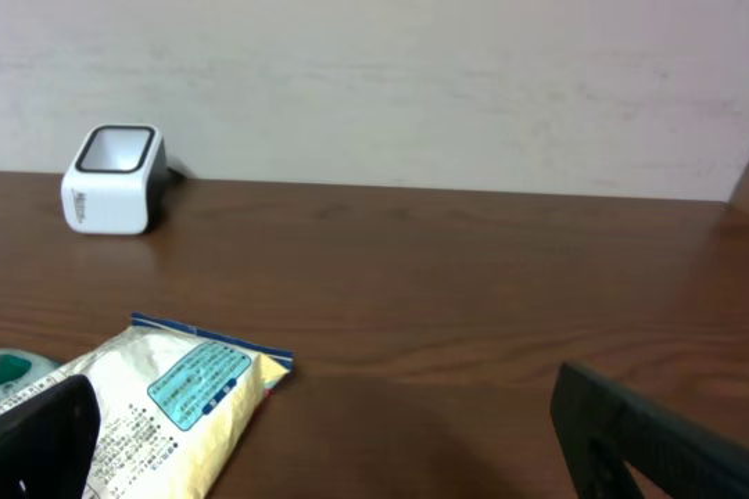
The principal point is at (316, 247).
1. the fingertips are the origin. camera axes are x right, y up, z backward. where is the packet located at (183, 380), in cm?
(-7.6, -4.2, -16.4)
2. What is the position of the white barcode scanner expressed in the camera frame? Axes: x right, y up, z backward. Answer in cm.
(-19.8, 7.3, -45.0)
